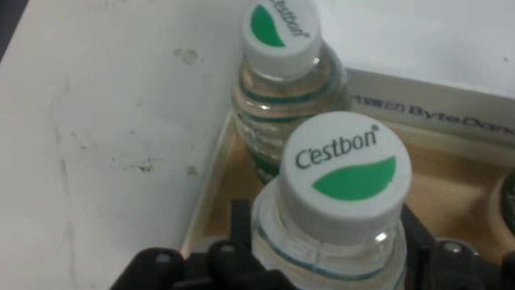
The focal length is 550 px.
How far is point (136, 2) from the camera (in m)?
0.458
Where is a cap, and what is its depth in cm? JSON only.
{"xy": [358, 178], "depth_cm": 13.8}
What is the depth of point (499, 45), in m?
0.394
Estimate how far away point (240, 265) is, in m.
0.127
